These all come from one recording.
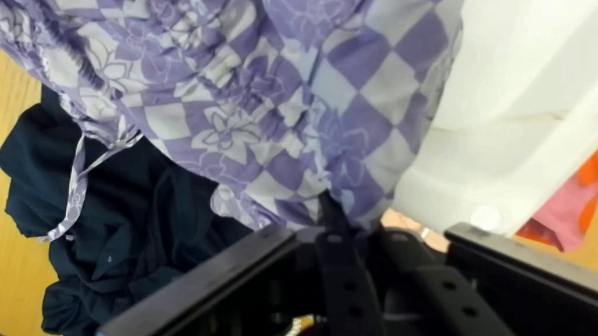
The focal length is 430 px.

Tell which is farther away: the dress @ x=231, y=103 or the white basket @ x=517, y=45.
white basket
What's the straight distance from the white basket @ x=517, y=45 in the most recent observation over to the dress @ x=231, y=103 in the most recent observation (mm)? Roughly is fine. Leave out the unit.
123
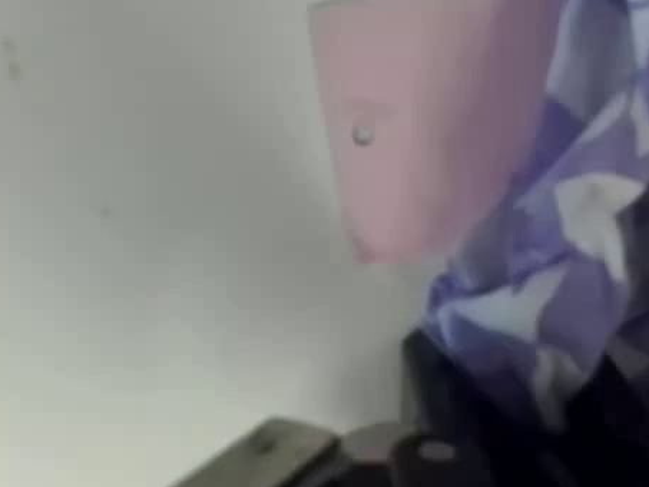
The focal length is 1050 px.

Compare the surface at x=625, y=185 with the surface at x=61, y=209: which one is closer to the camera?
surface at x=625, y=185
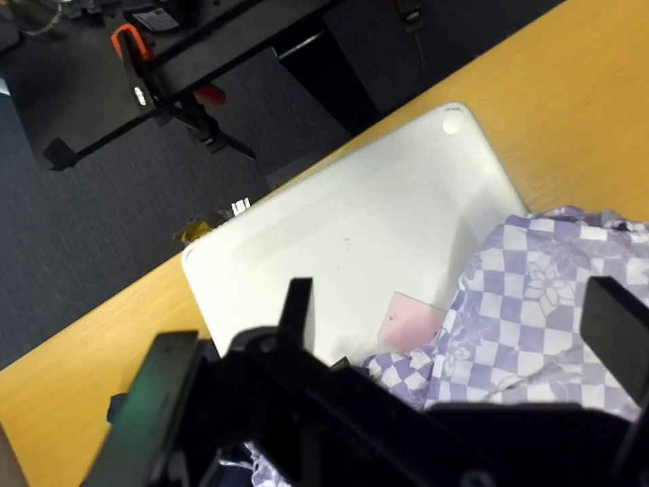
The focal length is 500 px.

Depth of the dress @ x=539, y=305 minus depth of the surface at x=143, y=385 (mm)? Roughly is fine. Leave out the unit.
189
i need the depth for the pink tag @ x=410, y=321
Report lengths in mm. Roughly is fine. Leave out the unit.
378
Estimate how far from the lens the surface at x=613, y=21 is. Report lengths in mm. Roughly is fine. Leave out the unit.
485
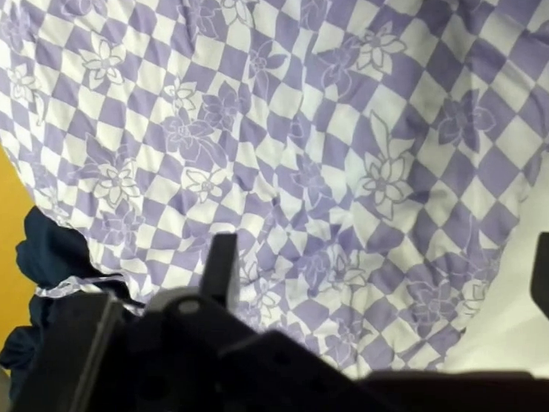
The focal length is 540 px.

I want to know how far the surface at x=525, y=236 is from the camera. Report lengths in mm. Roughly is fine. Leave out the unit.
267
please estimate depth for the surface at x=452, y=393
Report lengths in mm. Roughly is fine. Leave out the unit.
91
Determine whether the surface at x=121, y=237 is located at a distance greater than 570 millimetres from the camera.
no
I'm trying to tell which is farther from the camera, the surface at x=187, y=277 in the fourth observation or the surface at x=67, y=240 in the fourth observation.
surface at x=67, y=240 in the fourth observation
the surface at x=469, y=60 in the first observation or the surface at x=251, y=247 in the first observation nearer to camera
surface at x=251, y=247 in the first observation
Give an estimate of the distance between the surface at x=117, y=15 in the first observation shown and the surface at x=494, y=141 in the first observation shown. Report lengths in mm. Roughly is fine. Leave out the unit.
165
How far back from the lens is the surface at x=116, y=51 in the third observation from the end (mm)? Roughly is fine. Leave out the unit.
156
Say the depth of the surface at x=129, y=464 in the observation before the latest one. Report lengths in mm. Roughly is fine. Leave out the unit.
80
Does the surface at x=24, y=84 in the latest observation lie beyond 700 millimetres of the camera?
no
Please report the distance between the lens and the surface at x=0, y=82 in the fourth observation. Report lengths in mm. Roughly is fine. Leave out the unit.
354
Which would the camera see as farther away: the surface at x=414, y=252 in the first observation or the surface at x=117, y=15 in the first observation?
surface at x=117, y=15 in the first observation
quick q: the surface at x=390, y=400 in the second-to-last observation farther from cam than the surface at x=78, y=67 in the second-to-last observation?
no
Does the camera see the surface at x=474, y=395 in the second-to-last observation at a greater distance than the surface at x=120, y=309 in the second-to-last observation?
no
